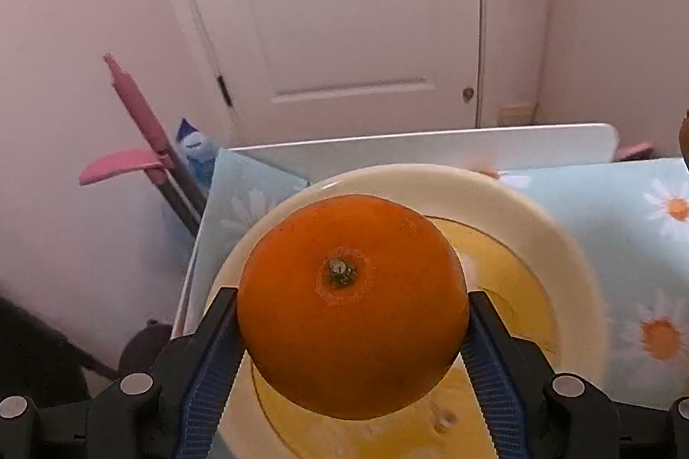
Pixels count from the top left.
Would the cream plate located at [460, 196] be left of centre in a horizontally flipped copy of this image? Yes.
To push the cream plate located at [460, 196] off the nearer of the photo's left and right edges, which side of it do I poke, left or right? Left.
